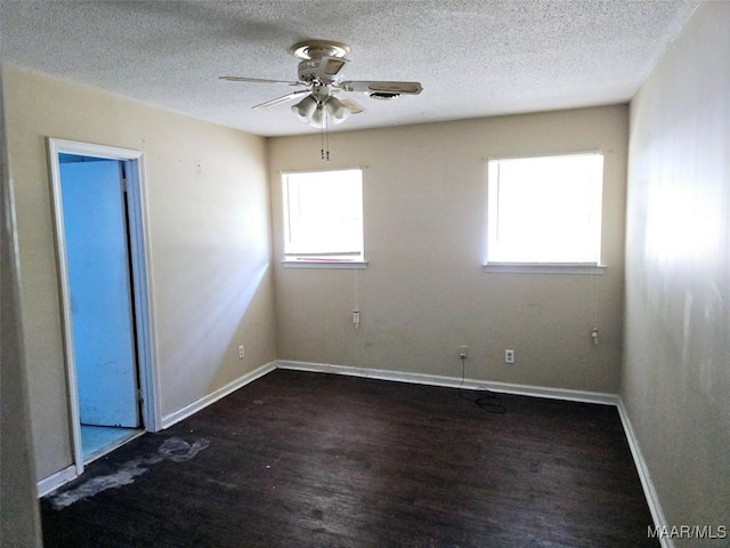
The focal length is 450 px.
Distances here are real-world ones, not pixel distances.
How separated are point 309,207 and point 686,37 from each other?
3386mm

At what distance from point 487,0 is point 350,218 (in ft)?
9.33

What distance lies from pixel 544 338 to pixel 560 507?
1.71 meters

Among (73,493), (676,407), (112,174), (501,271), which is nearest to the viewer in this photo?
(676,407)

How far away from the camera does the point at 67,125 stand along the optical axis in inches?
109

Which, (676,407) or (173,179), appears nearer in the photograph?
(676,407)

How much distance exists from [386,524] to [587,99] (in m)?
3.20

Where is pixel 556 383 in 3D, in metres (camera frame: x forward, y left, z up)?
(3.94, -1.66, -0.95)

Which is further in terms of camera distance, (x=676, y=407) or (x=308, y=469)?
(x=308, y=469)

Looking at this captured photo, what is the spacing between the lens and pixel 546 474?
277 cm

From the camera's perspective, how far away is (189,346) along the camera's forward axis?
3775mm

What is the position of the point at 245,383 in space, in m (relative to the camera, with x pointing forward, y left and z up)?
(4.46, 1.17, -1.07)

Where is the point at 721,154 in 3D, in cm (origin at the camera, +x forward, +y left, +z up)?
(151, -119, 40)

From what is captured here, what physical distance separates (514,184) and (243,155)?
255 cm

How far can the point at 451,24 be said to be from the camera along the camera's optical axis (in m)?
2.04

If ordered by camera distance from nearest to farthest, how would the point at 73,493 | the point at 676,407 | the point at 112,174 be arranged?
the point at 676,407 → the point at 73,493 → the point at 112,174

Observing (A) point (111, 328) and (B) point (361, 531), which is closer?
(B) point (361, 531)

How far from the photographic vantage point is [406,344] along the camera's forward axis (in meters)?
4.43

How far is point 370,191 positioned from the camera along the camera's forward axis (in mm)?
4398

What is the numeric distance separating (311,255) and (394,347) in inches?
50.3

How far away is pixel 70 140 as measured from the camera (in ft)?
9.12

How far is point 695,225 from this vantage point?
5.83ft

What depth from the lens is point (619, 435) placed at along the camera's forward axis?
3217 millimetres
